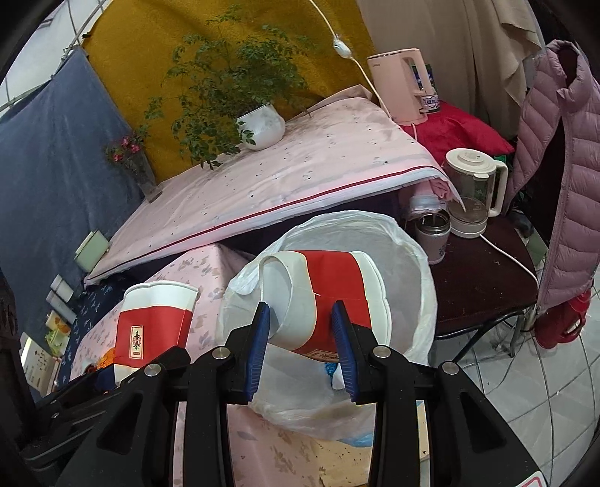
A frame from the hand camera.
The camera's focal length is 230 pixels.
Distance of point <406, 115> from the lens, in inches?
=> The depth is 21.9 in.
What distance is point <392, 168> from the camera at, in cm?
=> Point <392, 168> sits about 31.9 cm away.
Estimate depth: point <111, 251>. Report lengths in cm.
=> Roughly 74.8 cm from the viewpoint.
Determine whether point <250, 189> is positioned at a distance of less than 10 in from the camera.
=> no
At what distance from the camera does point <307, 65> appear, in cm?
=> Estimated at 65.8 cm.
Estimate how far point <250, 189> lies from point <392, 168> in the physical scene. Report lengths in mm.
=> 290 mm
